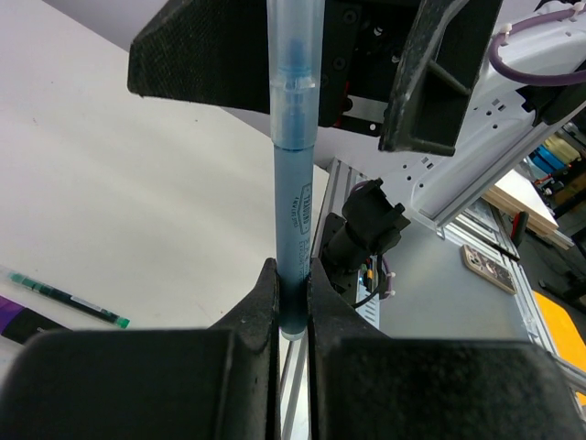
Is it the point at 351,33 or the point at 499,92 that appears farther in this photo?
the point at 499,92

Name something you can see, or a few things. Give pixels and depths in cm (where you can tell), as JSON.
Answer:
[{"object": "marker", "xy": [17, 321], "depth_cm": 30.3}, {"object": "clear pen cap", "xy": [294, 41]}, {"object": "thin blue pen", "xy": [293, 211], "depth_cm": 10.4}, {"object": "dark pen", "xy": [69, 298], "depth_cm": 34.2}]

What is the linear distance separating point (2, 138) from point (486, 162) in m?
0.826

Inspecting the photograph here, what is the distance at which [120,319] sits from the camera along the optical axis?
1.161 ft

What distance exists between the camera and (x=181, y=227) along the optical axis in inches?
18.70

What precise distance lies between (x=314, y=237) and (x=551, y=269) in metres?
3.651

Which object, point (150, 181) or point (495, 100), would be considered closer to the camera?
point (495, 100)

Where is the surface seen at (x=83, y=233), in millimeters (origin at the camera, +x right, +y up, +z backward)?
(-241, -13, -401)

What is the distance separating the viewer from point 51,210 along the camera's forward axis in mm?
398

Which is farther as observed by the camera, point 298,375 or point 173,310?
point 173,310

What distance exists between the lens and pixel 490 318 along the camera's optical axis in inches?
27.83

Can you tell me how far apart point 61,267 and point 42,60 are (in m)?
0.381

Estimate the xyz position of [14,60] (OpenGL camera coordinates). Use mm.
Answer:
(-416, 237, -520)

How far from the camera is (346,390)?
31 mm

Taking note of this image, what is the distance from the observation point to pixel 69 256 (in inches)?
14.78

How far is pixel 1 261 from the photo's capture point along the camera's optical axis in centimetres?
33.9

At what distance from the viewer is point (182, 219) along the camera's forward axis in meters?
0.485

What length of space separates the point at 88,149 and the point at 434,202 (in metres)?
0.699
